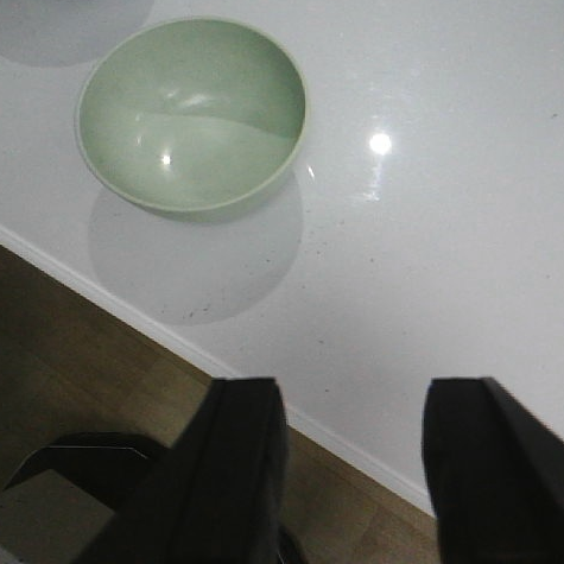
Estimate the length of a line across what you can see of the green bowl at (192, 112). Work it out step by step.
True size: about 12.6 cm
Edges: (83, 91), (298, 139)
Size in pixels = sqrt((298 - 83)^2 + (139 - 91)^2) = 220 px
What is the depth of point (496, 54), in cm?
42.9
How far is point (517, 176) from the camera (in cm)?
39.3
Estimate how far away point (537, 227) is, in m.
0.379
